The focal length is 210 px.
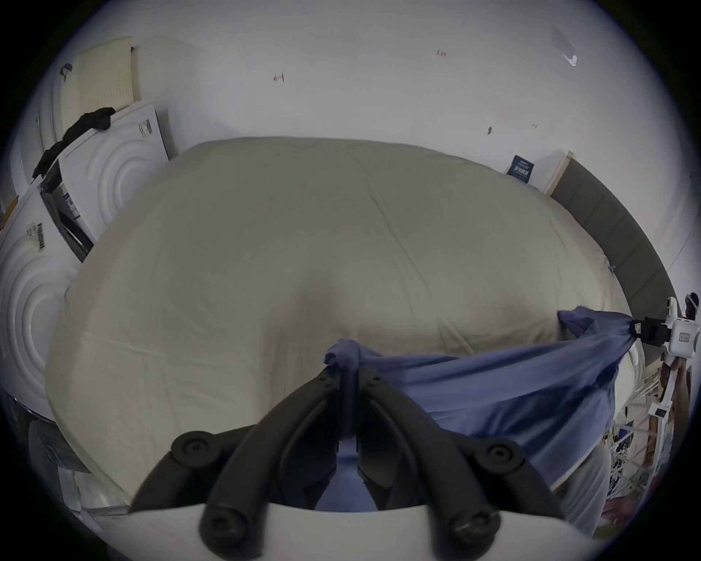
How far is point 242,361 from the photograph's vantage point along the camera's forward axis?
20.6cm

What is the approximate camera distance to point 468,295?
287 mm

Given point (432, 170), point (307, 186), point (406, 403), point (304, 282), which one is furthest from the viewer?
point (432, 170)

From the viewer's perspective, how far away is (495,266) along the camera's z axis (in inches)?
13.12

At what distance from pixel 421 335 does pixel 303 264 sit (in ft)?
0.612

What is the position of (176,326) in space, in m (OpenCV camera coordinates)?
(-0.241, 0.062, 0.215)

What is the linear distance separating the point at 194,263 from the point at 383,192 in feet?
1.318

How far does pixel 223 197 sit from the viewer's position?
0.381 meters

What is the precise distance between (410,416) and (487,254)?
394mm

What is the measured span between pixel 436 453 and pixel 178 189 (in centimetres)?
69.8

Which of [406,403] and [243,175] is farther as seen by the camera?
[243,175]

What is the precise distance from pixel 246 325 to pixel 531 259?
22.97 inches

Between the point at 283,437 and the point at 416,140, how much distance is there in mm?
1041

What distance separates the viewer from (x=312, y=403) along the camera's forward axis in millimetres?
73

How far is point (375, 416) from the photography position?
0.070 meters

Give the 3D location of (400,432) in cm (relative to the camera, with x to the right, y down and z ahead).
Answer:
(1.7, 5.1, 5.6)

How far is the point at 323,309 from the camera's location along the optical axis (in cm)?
25.3

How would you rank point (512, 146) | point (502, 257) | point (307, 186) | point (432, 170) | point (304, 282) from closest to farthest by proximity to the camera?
point (304, 282) < point (502, 257) < point (307, 186) < point (432, 170) < point (512, 146)

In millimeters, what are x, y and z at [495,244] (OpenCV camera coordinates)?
(312, -79, 373)

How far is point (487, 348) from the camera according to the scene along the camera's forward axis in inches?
9.36

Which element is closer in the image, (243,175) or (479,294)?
(479,294)

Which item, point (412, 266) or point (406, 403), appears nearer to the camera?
point (406, 403)

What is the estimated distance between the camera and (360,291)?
273 mm
